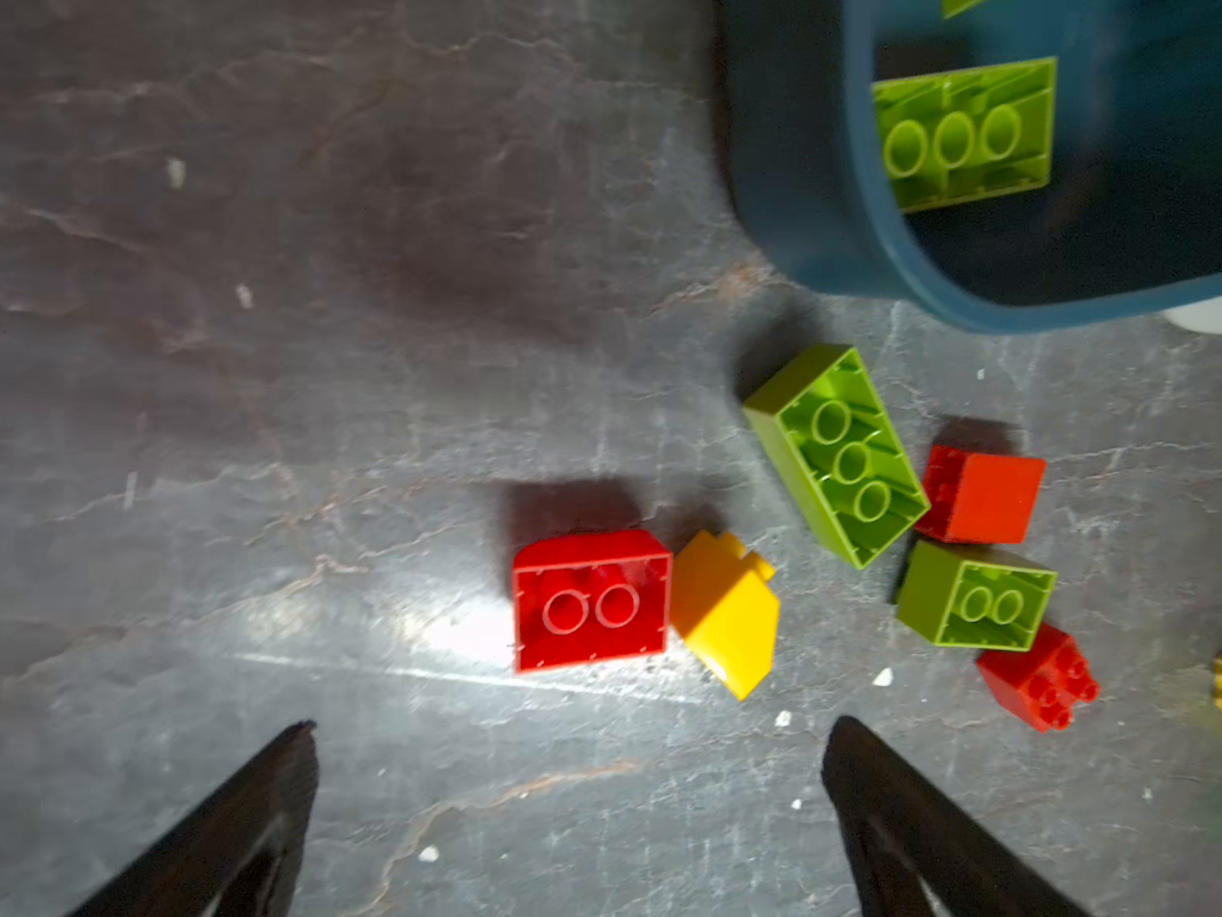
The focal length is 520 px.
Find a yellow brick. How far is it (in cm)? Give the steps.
Position in the image: (722, 603)
Opposite edges: (689, 647), (772, 567)
Apparent span = sqrt((772 - 689)^2 + (647 - 567)^2) = 115 px
Actual span ≈ 3.4 cm
Distance = focal length * actual span / apparent span = 520 * 3.4 / 115 = 15.4 cm
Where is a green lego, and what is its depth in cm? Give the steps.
Position in the image: (819, 418)
Opposite edges: (790, 363), (890, 544)
Apparent span = sqrt((890 - 790)^2 + (544 - 363)^2) = 207 px
Actual span ≈ 6.9 cm
Distance = focal length * actual span / apparent span = 520 * 6.9 / 207 = 17.3 cm
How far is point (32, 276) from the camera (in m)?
0.123
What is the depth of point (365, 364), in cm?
14.5
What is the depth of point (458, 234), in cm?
14.3
